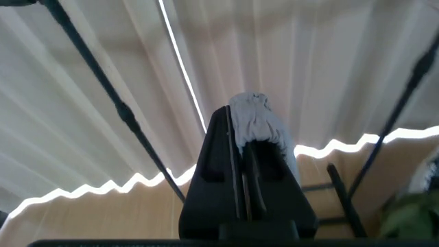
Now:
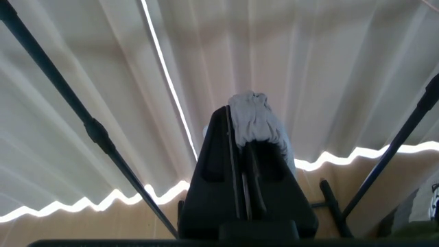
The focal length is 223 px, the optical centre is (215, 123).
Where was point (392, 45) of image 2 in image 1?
[390, 32]
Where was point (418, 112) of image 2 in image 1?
[407, 91]
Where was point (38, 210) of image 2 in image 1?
[71, 192]
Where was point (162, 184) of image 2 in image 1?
[178, 167]
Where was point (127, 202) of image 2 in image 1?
[148, 184]
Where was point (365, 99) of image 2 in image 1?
[368, 85]
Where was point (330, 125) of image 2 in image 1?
[335, 111]
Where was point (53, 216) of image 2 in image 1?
[82, 198]
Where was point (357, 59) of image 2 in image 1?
[356, 47]
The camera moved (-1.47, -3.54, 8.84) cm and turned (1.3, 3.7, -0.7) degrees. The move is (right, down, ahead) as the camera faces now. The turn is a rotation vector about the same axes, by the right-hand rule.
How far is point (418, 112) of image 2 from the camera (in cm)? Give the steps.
Same point in image 1: (407, 91)
Lens distortion: too large to triangulate
Depth ≈ 52.5 cm
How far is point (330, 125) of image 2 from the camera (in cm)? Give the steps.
Same point in image 1: (335, 111)
Lens distortion: small
With the camera's turn undone = (335, 111) rotated by (-1.3, -3.7, 0.7) degrees = (317, 118)
Shift in x = 317 - 330 = -13 px
Pixels from centre = 317 - 215 = 102 px
Depth = (focal length · move right - pixels from centre · move ahead) / shift = (223 · (-1.47) - 102 · 8.84) / (-13) = (-327.81 - 901.68) / (-13) = -1229.49 / (-13) = 94.6 cm
